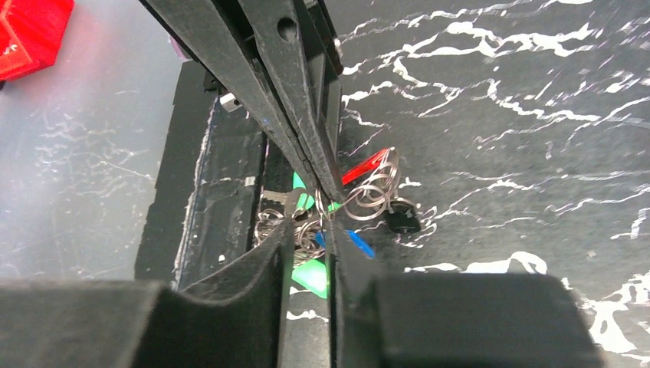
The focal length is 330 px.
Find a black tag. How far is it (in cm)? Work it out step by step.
Pixel: (400, 216)
Opposite edges: (395, 199), (406, 233)
Size in pixels = √((406 - 395)² + (233 - 199)²) = 36 px
Actual size ≈ 2.7 cm
Depth = focal length · actual size / size in pixels = 330 · 2.7 / 36 = 24.8 cm
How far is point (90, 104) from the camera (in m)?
0.446
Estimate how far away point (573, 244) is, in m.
0.213
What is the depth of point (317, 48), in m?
0.171
